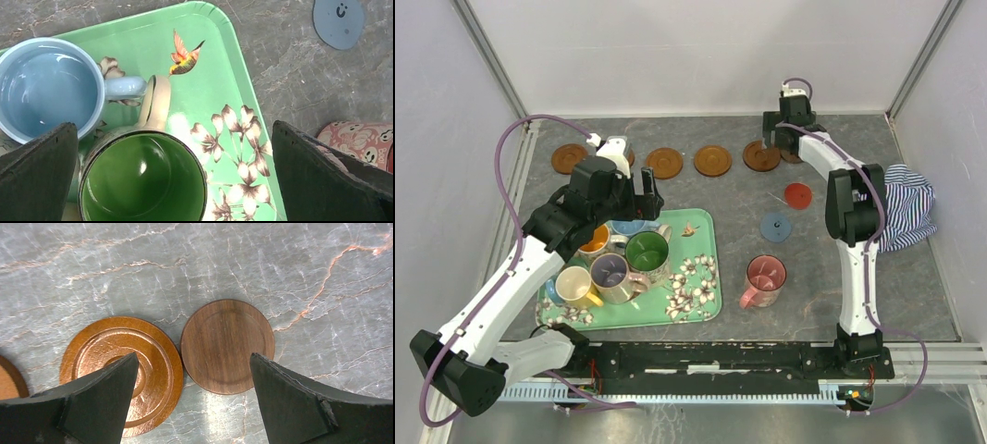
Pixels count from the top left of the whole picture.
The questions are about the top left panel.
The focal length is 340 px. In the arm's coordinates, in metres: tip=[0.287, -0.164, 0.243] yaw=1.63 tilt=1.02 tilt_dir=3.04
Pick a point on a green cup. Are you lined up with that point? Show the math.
Green cup: at (144, 197)
Where the gripper would land if lowered vertically: (136, 126)
Gap right in the image ≈ 0.022 m
Gap up in the image ≈ -0.075 m
Image right, in the arm's axes = (cos(yaw), sin(yaw)) = (cos(1.63), sin(1.63)) = (-0.059, 0.998)
Image up, in the arm's axes = (-sin(yaw), cos(yaw)) = (-0.998, -0.059)
Move = gap right × image right + gap up × image up = 0.022 × (-0.059, 0.998) + (-0.075) × (-0.998, -0.059) = (0.074, 0.026) m
New position = tip + move = (0.287, -0.164) + (0.074, 0.026) = (0.361, -0.138) m
Length of the move = √(0.074² + 0.026²) = 0.078 m
Lined up (within 0.02 m)? 0.078 ≥ 0.02, so no
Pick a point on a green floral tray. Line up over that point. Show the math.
Green floral tray: at (216, 45)
Where the gripper would land if lowered vertically: (136, 126)
Gap right in the image ≈ 0.108 m
Gap up in the image ≈ 0.094 m
Image right, in the arm's axes = (cos(yaw), sin(yaw)) = (cos(1.63), sin(1.63)) = (-0.059, 0.998)
Image up, in the arm's axes = (-sin(yaw), cos(yaw)) = (-0.998, -0.059)
Move = gap right × image right + gap up × image up = 0.108 × (-0.059, 0.998) + 0.094 × (-0.998, -0.059) = (-0.100, 0.102) m
New position = tip + move = (0.287, -0.164) + (-0.100, 0.102) = (0.187, -0.062) m
Length of the move = √((-0.100)² + 0.102²) = 0.143 m
Lined up before moving (within 0.02 m)? 0.143 ≥ 0.02, so no
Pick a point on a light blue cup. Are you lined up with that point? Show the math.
Light blue cup: at (44, 88)
Where the gripper would land if lowered vertically: (136, 126)
Gap right in the image ≈ -0.083 m
Gap up in the image ≈ 0.039 m
Image right, in the arm's axes = (cos(yaw), sin(yaw)) = (cos(1.63), sin(1.63)) = (-0.059, 0.998)
Image up, in the arm's axes = (-sin(yaw), cos(yaw)) = (-0.998, -0.059)
Move = gap right × image right + gap up × image up = -0.083 × (-0.059, 0.998) + 0.039 × (-0.998, -0.059) = (-0.034, -0.085) m
New position = tip + move = (0.287, -0.164) + (-0.034, -0.085) = (0.253, -0.249) m
Length of the move = √((-0.034)² + (-0.085)²) = 0.092 m
Lined up (within 0.02 m)? 0.092 ≥ 0.02, so no
